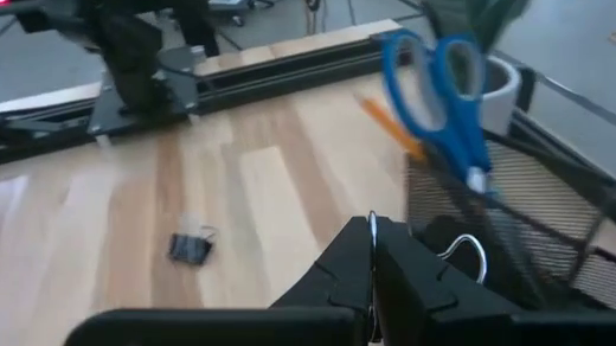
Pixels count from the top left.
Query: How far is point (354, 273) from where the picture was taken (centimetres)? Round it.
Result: 7 centimetres
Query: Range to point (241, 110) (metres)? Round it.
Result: 0.49 metres
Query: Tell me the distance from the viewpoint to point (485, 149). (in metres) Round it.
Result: 0.22 metres
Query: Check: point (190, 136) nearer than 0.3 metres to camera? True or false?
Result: false
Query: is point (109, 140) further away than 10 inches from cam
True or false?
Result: true
